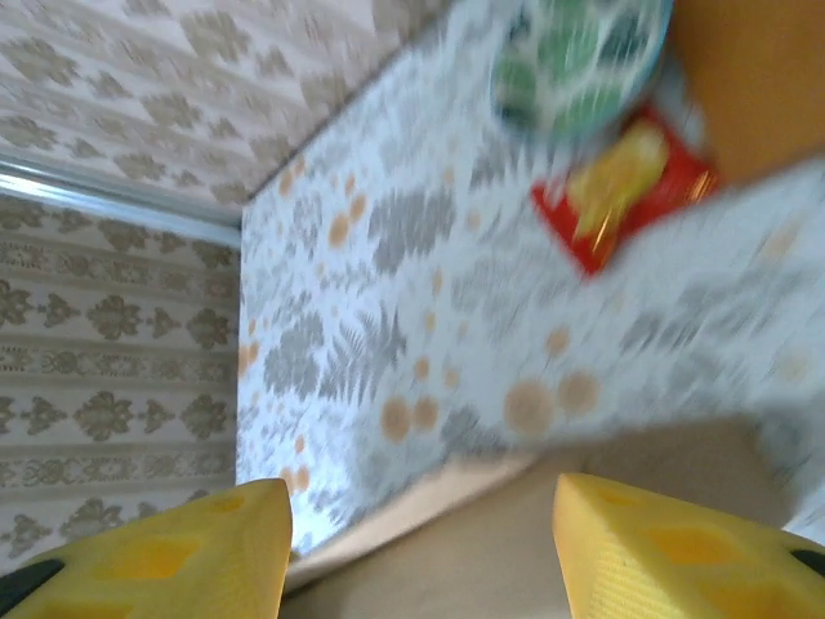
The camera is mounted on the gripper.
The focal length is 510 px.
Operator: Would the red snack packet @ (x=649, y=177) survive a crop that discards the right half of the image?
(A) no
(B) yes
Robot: A
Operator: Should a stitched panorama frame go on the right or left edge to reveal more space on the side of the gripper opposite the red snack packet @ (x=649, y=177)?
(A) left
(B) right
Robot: A
